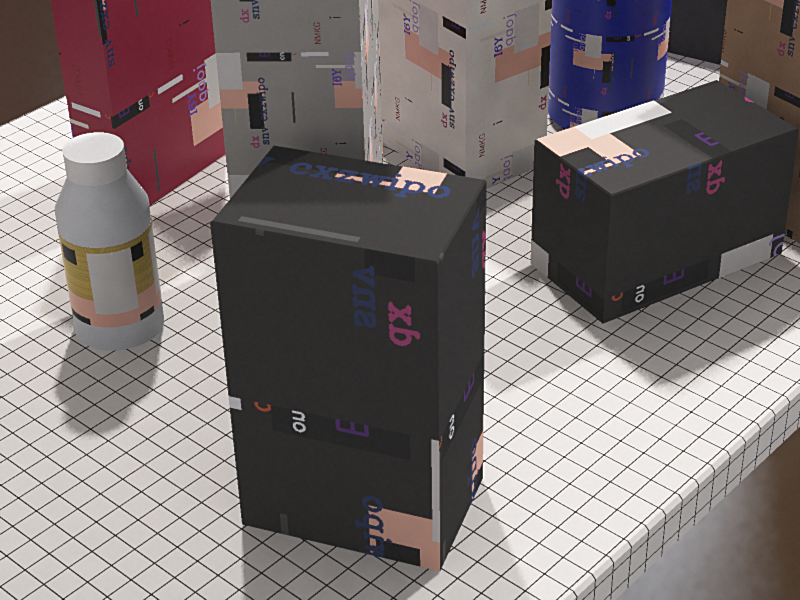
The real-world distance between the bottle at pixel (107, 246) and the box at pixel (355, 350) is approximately 20.6 centimeters.
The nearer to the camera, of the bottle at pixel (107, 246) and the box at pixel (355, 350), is the box.
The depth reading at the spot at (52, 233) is 92.9 centimeters.
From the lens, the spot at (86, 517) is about 73.4 centimeters away.
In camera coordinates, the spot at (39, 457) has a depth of 76.9 centimeters.
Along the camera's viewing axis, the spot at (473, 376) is 69.5 centimeters out.
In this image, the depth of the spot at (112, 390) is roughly 81.0 centimeters.
